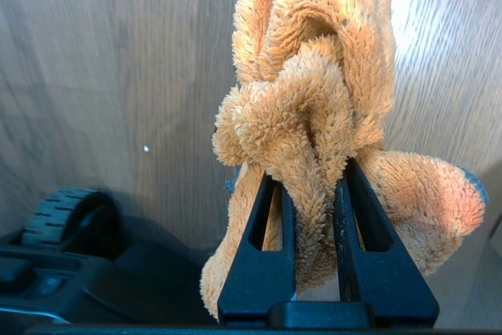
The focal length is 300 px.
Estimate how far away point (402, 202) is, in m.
0.12
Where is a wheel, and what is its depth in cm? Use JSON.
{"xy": [75, 219], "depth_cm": 41.9}
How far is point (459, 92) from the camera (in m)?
0.40
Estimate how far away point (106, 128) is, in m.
0.46
